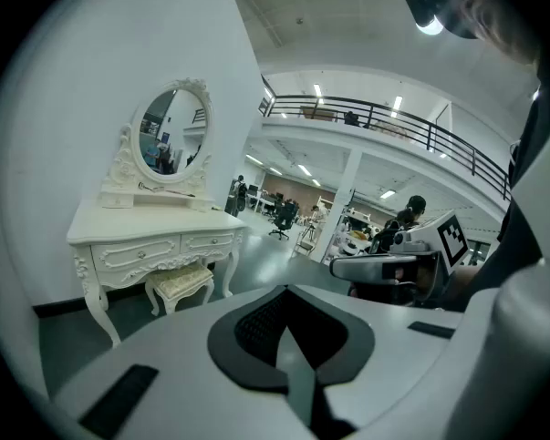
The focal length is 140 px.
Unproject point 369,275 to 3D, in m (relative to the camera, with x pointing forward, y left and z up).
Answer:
(0.130, -0.107, -0.064)

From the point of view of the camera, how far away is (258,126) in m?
3.10

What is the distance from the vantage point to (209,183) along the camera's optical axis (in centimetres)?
107.0

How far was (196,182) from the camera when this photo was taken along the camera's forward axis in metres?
0.96

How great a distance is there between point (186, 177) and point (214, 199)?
1.112 ft

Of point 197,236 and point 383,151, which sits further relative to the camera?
point 383,151

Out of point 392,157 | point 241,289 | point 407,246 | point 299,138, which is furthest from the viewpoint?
point 299,138

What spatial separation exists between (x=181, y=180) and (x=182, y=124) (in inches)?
15.06

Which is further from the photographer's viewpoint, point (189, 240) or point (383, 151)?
point (383, 151)

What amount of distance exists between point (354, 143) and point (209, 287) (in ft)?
10.23

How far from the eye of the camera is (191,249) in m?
0.71

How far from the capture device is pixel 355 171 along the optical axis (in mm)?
2214

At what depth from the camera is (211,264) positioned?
1492 mm

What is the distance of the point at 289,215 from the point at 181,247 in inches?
144.13

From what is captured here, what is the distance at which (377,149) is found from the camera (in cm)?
203.6

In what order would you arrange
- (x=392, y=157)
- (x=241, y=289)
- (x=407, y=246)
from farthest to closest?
(x=392, y=157), (x=241, y=289), (x=407, y=246)

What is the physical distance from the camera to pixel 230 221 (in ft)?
3.16

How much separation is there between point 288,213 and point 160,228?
12.355ft

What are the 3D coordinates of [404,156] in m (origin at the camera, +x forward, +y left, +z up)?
(1.808, -2.396, 1.215)

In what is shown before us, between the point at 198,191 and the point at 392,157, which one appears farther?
the point at 392,157

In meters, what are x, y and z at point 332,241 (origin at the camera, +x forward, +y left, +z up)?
(2.534, -1.117, -0.431)

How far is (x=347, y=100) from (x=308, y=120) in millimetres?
967

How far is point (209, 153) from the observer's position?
0.95 metres
